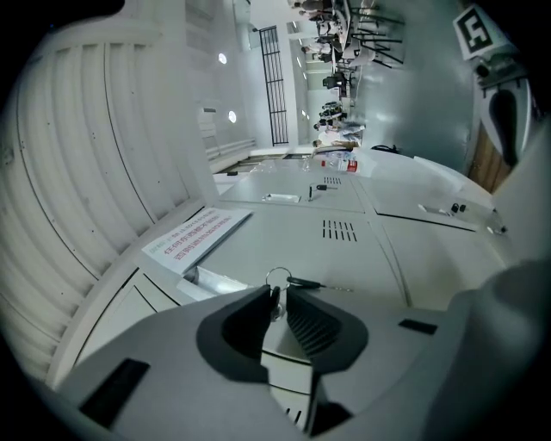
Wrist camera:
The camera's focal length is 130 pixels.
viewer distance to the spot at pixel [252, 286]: 170 mm.
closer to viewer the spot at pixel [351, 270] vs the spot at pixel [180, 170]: The spot at pixel [351, 270].
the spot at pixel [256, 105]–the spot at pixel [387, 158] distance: 6651 mm.
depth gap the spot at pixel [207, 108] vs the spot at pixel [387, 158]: 2705 mm.
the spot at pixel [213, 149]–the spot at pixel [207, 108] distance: 1453 mm.
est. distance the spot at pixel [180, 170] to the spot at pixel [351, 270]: 1639 mm.
